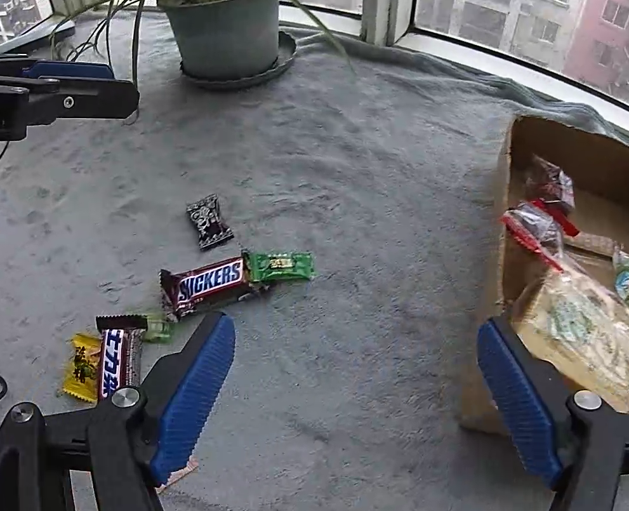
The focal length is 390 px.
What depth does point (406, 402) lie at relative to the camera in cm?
23.4

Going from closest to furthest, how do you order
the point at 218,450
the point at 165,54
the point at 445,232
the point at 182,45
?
the point at 218,450, the point at 445,232, the point at 182,45, the point at 165,54

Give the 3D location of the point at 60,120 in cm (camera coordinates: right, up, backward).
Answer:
(-35.0, 17.0, -42.6)

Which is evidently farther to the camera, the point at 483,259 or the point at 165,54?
the point at 165,54

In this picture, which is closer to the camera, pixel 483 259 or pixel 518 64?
pixel 483 259

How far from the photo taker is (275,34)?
1.365ft

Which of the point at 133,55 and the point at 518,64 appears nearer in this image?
the point at 133,55

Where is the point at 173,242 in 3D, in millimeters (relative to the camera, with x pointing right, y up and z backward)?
(-117, 9, -311)

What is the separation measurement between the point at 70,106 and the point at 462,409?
0.882 feet

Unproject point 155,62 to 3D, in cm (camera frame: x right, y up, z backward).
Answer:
(-23.8, 27.1, -48.4)

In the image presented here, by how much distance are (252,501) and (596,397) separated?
20.7 cm

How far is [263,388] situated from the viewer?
0.24 meters

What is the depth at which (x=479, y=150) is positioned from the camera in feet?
1.17

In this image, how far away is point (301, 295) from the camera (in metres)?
0.28

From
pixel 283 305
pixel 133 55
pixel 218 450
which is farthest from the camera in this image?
pixel 133 55

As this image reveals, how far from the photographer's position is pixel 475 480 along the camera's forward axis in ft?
0.66

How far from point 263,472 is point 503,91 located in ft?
1.52

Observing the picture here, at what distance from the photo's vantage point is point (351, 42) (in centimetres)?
45.5

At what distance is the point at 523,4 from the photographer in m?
0.35

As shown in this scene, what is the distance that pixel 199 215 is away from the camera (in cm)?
31.5

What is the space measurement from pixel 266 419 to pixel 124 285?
155mm

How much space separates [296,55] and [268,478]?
47.1cm

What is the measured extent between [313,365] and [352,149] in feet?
0.68
